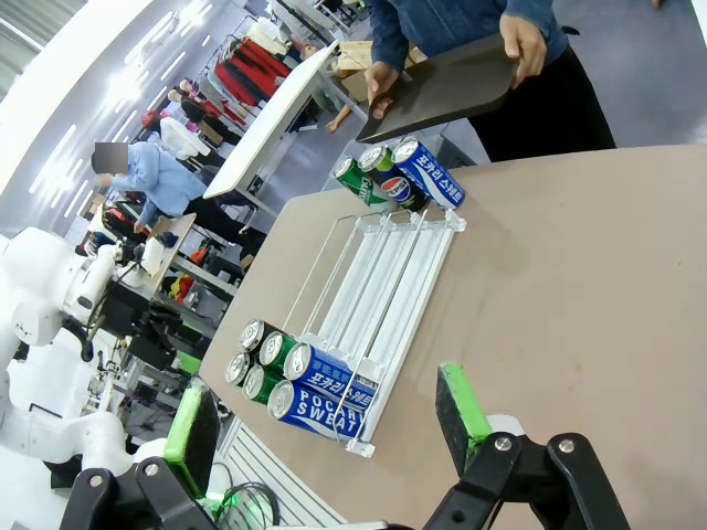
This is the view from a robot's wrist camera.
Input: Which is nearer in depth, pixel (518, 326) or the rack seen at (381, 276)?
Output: pixel (518, 326)
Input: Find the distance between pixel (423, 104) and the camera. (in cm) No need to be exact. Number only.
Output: 78
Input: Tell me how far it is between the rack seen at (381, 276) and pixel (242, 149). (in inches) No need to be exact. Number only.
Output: 75
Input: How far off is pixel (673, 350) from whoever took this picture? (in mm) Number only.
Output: 300
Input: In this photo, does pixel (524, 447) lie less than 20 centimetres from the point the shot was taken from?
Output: yes
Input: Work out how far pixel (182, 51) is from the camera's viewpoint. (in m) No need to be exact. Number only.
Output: 3.87
